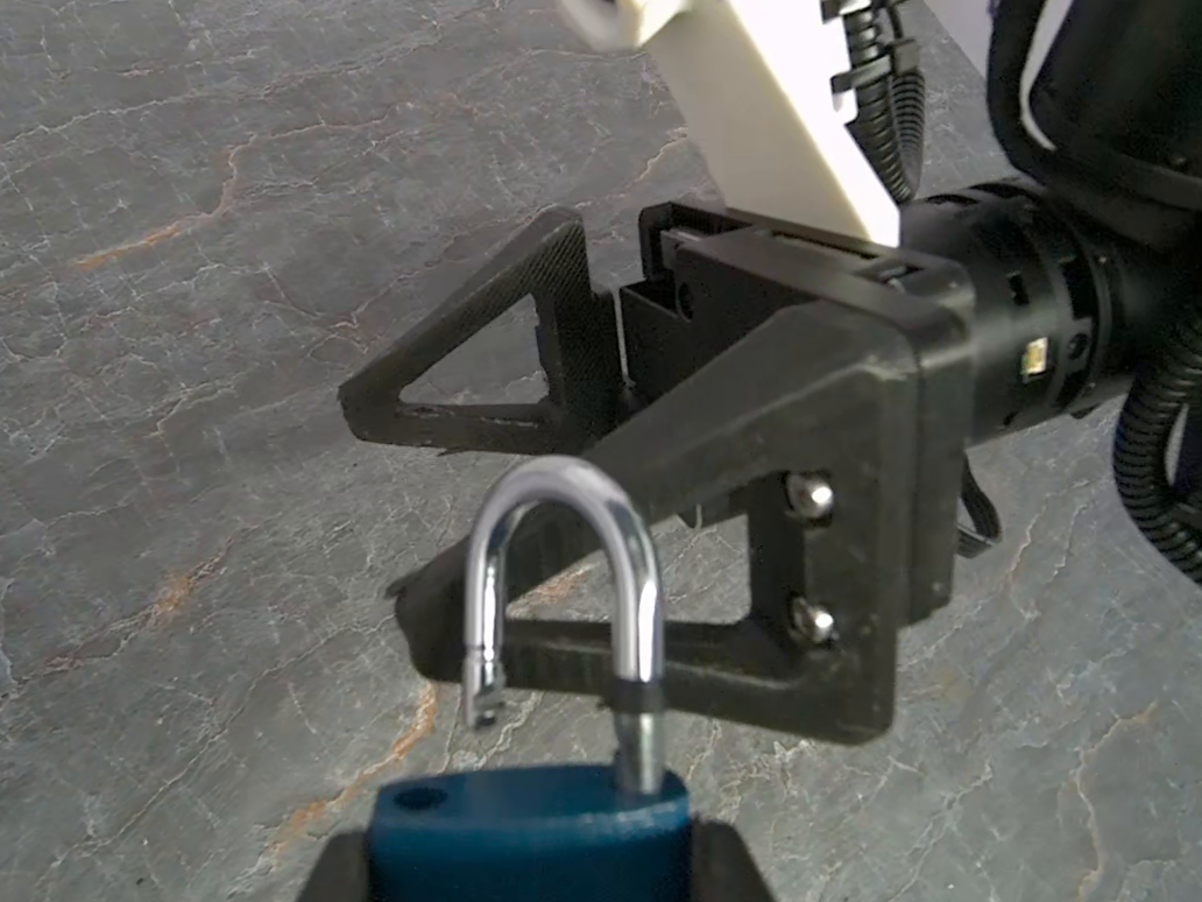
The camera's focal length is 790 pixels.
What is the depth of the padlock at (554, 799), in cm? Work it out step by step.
True size ≈ 3.6 cm
Edge pixels: (376, 801), (686, 799)
Apparent size = √((686 - 376)² + (801 - 799)²) = 310 px
Depth = focal length · true size / apparent size = 790 · 3.6 / 310 = 9.2 cm
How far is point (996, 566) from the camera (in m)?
0.435
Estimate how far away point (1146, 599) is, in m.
0.449
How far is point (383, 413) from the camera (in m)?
0.207
